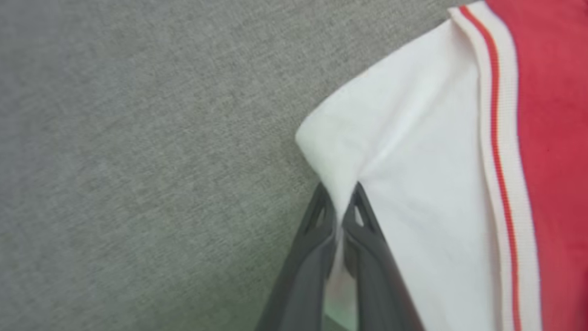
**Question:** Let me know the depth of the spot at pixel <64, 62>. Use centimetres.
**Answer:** roughly 12.2 cm

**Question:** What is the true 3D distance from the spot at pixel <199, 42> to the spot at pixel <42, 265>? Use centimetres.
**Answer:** roughly 10.0 cm

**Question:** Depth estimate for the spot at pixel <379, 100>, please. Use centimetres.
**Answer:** roughly 11.0 cm

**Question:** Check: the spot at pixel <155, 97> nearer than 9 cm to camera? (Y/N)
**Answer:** N

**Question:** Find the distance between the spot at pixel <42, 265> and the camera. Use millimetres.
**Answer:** roughly 112 mm

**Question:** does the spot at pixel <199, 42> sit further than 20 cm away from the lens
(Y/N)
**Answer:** N

